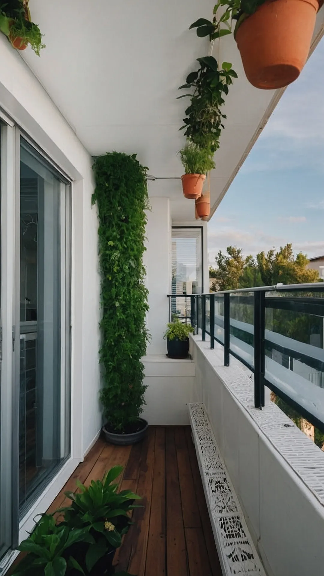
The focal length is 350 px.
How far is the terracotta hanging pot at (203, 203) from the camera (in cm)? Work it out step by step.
Edge pixels: (202, 193), (203, 219)
Real size ≈ 27.4 cm
Size in pixels = √((203 - 202)² + (219 - 193)²) = 26 px
Depth = focal length · real size / size in pixels = 350 · 27.4 / 26 = 368.8 cm
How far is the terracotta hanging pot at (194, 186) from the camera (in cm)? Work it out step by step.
Edge pixels: (193, 173), (193, 199)
Real size ≈ 20.9 cm
Size in pixels = 199 - 173 = 26 px
Depth = focal length · real size / size in pixels = 350 · 20.9 / 26 = 281.3 cm
